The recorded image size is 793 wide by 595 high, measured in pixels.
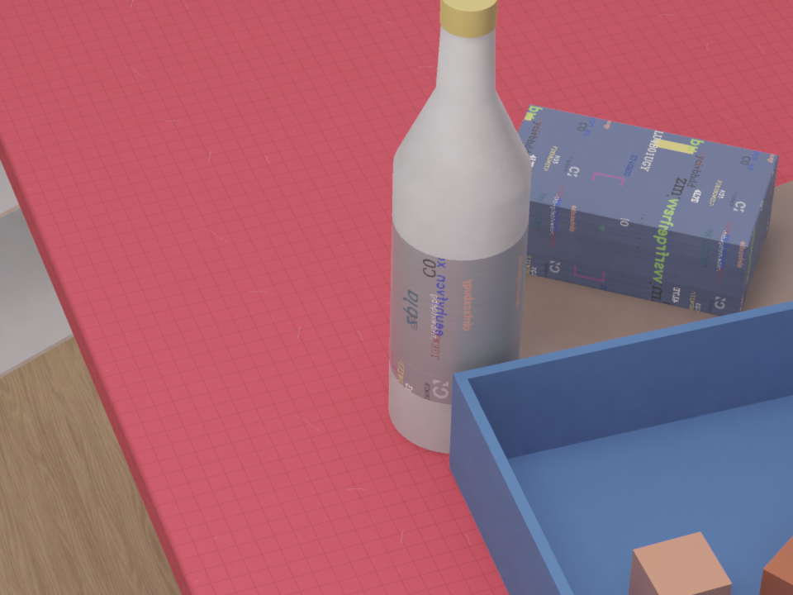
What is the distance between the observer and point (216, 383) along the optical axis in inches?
65.33

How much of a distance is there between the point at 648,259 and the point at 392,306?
197 millimetres

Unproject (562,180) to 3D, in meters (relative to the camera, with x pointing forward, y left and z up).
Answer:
(1.707, -0.102, 0.072)

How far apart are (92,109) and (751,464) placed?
0.53m

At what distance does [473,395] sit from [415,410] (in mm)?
67

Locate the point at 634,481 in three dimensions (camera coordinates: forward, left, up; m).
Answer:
(1.598, -0.137, -0.106)

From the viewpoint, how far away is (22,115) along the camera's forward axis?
1847 millimetres

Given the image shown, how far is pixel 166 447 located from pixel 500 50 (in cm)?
43.8

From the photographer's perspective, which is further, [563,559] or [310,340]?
[310,340]

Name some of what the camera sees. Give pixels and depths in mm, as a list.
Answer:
- bottle (456, 231): 1502 mm

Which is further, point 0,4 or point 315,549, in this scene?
point 0,4

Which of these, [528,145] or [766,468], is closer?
[766,468]

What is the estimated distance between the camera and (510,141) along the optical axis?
1495mm

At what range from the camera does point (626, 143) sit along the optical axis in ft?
5.69

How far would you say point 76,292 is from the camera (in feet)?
5.63

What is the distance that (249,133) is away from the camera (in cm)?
183.6

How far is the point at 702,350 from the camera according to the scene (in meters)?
1.60

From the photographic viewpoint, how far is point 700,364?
160.8 centimetres
